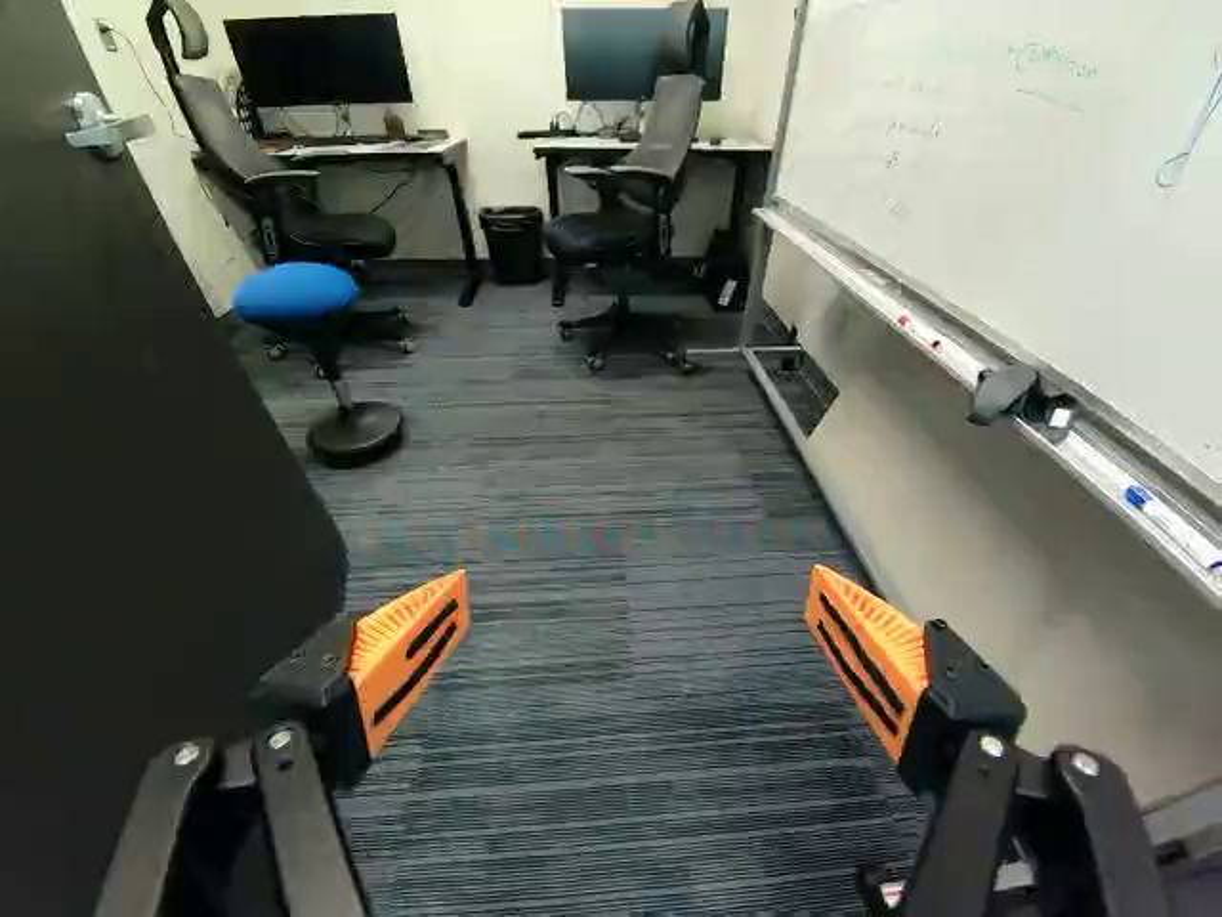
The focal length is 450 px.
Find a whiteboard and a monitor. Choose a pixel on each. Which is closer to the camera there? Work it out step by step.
Whiteboard: at (1020, 153), depth ≈ 67.5 cm
Monitor: at (298, 58), depth ≈ 213.0 cm
Compare the depths: 67.5 < 213.0
Closer to the camera: whiteboard
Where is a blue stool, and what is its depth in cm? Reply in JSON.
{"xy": [298, 300], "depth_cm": 120.2}
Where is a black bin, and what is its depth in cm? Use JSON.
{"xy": [510, 228], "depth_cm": 270.5}
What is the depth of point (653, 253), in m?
1.831
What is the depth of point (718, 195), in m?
2.811
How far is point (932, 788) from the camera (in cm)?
10.8
